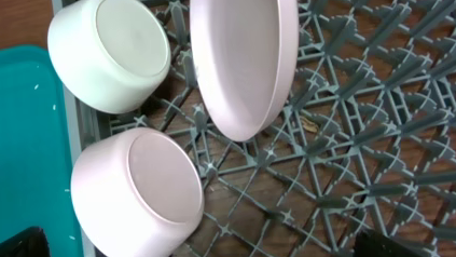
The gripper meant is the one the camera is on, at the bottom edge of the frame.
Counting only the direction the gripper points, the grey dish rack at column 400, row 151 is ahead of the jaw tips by 10.0 in.
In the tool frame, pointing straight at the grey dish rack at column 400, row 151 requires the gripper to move down.
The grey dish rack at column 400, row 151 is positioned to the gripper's right.
